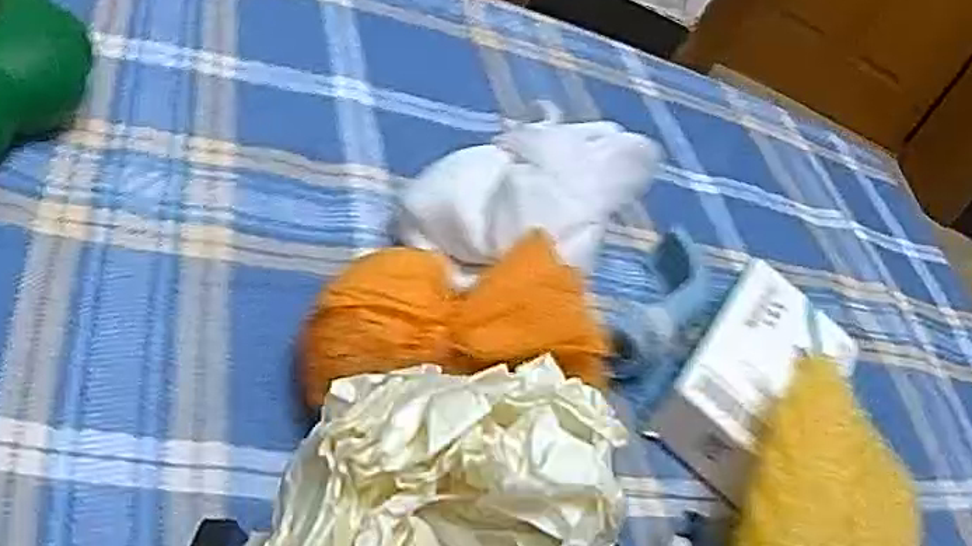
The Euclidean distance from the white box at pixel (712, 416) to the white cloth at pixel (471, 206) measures 0.09 m.
